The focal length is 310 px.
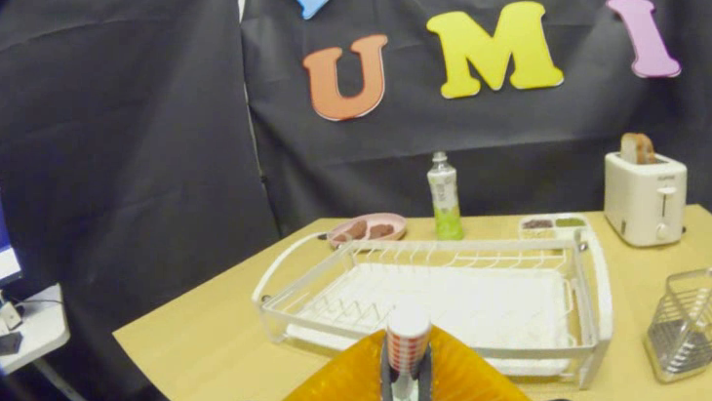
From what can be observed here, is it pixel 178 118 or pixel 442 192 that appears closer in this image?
pixel 442 192

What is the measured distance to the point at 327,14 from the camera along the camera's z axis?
3.111 feet

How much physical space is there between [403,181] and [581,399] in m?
0.869

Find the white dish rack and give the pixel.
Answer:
(283, 300)

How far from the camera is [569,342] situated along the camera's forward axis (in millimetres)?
255

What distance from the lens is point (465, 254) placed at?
1.853 ft

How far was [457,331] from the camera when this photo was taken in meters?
0.344

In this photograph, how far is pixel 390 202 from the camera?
3.392ft

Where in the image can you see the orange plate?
(351,386)

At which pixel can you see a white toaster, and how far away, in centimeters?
[644, 198], 36.8 centimeters

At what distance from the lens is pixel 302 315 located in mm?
462

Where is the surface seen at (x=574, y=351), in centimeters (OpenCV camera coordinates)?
(17.9, 15.2, 18.8)

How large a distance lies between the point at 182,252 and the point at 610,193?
4.006 ft

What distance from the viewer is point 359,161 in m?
1.049

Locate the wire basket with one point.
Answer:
(694, 322)

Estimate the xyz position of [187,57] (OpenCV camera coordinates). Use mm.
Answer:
(-633, -573, 888)

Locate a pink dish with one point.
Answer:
(368, 228)

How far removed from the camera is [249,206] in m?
1.174

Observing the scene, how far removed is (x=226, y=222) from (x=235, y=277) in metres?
0.422

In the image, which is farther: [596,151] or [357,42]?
[357,42]

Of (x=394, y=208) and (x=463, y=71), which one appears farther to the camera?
(x=394, y=208)

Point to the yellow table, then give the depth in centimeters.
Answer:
[205, 340], 43.9 centimeters

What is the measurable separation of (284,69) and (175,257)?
0.862 m
